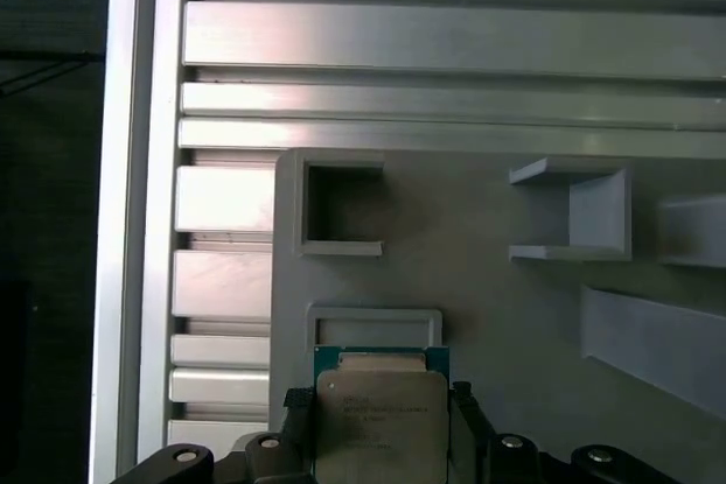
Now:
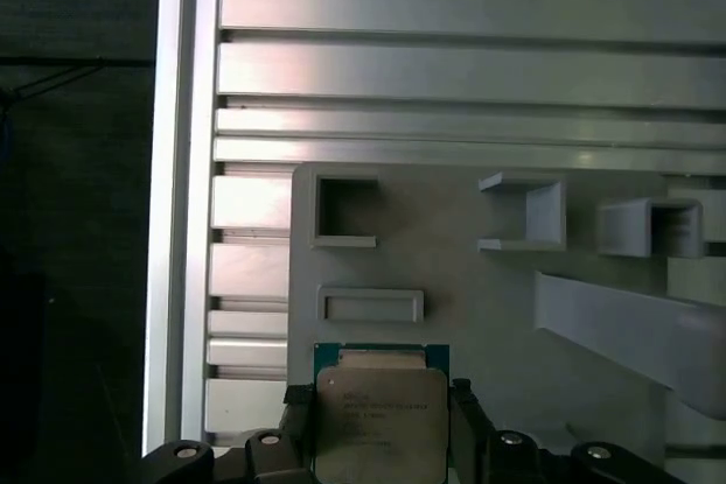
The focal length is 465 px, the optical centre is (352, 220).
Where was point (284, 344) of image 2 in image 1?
[264, 376]
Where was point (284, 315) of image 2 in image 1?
[265, 340]
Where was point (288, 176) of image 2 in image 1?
[272, 166]
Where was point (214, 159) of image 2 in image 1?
[179, 145]
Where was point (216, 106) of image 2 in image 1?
[182, 80]
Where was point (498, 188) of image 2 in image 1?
[536, 179]
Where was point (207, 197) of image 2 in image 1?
[170, 193]
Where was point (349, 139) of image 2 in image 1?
[347, 120]
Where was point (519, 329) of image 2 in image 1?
[562, 358]
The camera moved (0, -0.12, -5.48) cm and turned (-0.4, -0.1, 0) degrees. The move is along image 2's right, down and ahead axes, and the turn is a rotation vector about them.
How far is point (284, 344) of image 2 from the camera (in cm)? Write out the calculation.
Same point in image 1: (264, 376)
Lens distortion: small
Corrected for the turn = (264, 376) rotated by (0.4, 0.1, 0) degrees = (265, 372)
Parallax in y = 372 - 344 = 28 px
Pixels from centre = 372 - 220 = 152 px
Depth = (focal length × move down - pixels from centre × move ahead) / parallax = (465 × (-0.12) - 152 × (-5.48)) / 28 = (-55.8 - (-832.96)) / 28 = 777.16 / 28 = 27.8 cm
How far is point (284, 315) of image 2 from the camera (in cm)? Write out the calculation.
Same point in image 1: (265, 340)
Lens distortion: small
Corrected for the turn = (265, 340) rotated by (0.4, 0.1, 0) degrees = (266, 337)
Parallax in y = 337 - 315 = 22 px
Pixels from centre = 337 - 220 = 117 px
Depth = (focal length × move down - pixels from centre × move ahead) / parallax = (465 × (-0.12) - 117 × (-5.48)) / 22 = (-55.8 - (-641.16)) / 22 = 585.36 / 22 = 26.6 cm
